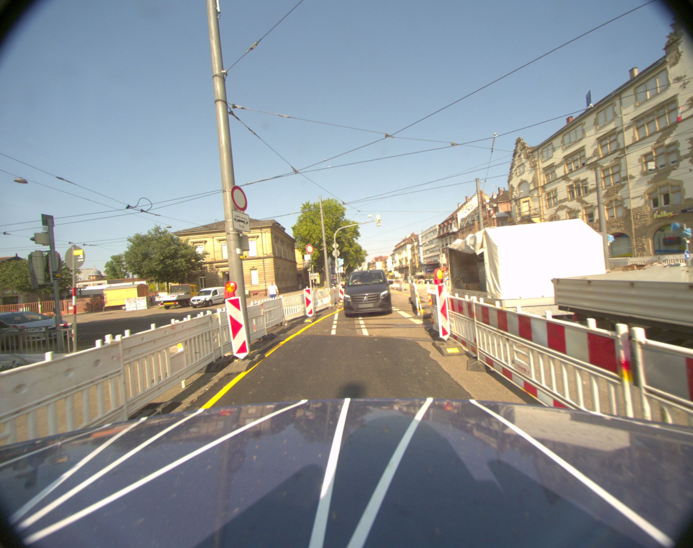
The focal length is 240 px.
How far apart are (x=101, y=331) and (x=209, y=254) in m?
17.6

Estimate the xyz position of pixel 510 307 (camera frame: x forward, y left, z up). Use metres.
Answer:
(5.18, -3.47, -0.66)

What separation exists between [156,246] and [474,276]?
2940 cm

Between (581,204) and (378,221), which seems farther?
(581,204)

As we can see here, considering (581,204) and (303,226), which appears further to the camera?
(303,226)

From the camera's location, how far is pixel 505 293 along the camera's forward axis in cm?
522

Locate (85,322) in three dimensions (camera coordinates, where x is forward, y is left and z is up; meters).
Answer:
(20.03, 21.61, -3.76)

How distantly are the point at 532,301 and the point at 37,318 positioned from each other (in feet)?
61.3

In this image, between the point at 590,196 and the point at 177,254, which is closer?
the point at 177,254

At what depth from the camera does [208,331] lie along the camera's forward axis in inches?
189

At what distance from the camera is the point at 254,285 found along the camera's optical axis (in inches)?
1318

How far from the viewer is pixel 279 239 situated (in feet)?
123

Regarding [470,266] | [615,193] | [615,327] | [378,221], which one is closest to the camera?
[615,327]

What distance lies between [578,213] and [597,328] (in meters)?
39.9

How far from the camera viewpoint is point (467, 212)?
63.3 metres

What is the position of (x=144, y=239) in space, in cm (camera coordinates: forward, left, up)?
(2555, 2139, 394)

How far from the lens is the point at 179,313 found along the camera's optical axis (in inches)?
818

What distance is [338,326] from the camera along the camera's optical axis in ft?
28.5

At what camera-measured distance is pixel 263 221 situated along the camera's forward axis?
34616 mm

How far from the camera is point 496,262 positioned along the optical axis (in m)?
5.34

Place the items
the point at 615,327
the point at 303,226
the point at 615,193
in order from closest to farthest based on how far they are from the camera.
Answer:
the point at 615,327 → the point at 615,193 → the point at 303,226

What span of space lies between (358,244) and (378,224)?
86.3 ft

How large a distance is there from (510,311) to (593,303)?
219 cm
